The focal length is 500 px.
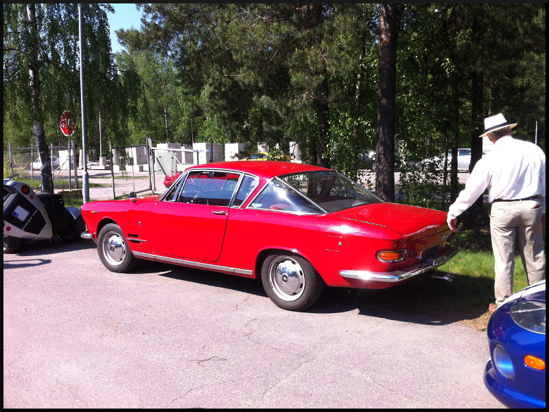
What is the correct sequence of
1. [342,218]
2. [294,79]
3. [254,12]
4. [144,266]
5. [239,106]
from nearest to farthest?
[342,218]
[144,266]
[294,79]
[254,12]
[239,106]

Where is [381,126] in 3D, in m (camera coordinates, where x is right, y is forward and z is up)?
(2.02, 9.39, 1.51)

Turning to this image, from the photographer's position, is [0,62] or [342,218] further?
[342,218]

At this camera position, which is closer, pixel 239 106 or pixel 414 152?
pixel 414 152

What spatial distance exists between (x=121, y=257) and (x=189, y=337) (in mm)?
2799

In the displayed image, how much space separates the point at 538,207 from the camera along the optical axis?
15.6 ft

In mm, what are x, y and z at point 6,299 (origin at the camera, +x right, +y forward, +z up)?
(-3251, 6027, -1128)

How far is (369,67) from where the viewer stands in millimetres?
10867

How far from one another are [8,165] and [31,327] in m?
25.1

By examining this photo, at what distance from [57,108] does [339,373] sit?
43.8ft

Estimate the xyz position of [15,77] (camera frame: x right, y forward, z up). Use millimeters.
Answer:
(-7250, 13906, 3601)

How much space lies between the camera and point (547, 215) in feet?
15.6

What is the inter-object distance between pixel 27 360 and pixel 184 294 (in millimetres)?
2113

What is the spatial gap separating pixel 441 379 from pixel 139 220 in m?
4.30

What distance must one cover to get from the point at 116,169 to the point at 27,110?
91.9 feet

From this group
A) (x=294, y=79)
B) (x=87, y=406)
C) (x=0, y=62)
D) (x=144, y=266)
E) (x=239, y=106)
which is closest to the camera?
(x=87, y=406)

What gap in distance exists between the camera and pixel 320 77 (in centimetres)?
1052

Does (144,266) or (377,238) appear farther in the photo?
(144,266)

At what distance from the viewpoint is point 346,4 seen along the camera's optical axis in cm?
1107

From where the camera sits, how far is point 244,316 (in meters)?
5.27

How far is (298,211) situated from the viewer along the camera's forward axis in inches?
213

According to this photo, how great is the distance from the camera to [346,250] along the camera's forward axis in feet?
16.0

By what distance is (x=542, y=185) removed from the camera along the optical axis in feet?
15.7
